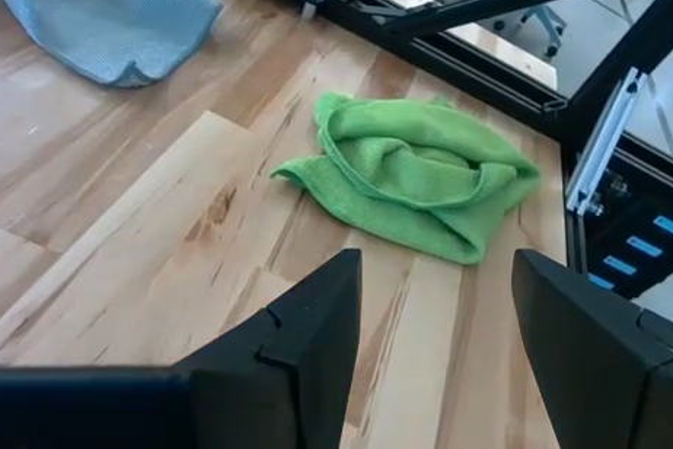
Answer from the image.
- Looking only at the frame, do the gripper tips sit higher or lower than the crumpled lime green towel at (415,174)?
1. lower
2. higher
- 1. lower
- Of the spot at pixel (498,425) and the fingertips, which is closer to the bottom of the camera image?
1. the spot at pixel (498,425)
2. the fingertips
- 1. the spot at pixel (498,425)
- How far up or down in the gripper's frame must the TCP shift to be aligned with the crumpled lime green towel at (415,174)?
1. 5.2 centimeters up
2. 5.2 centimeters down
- 2. 5.2 centimeters down
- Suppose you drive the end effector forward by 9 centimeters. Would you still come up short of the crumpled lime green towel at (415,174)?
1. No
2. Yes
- 2. Yes
